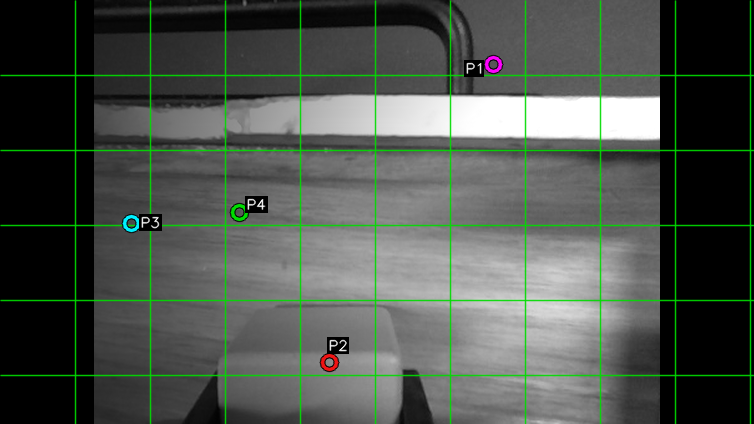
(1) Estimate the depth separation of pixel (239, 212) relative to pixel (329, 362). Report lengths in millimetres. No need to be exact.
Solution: 48
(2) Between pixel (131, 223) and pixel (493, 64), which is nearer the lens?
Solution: pixel (131, 223)
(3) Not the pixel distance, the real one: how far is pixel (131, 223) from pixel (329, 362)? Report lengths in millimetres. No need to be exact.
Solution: 101
